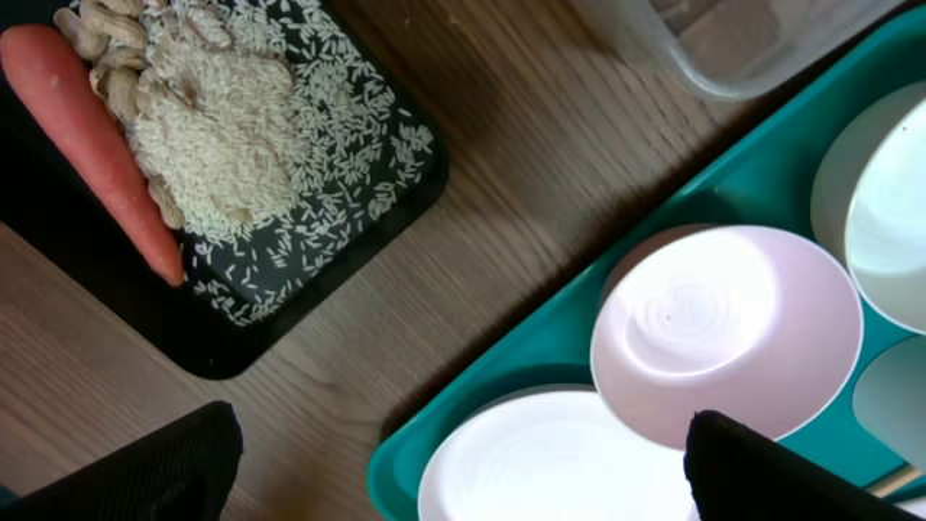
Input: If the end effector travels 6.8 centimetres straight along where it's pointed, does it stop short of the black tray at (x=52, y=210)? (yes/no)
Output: Yes.
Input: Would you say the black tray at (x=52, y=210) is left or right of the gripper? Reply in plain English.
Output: Hmm, left.
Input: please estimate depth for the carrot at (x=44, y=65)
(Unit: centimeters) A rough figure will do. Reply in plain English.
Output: 21 centimetres or so.
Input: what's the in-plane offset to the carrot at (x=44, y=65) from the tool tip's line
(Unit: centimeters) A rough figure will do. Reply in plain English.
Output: Move 19 centimetres to the left and 6 centimetres up to align with the carrot at (x=44, y=65).
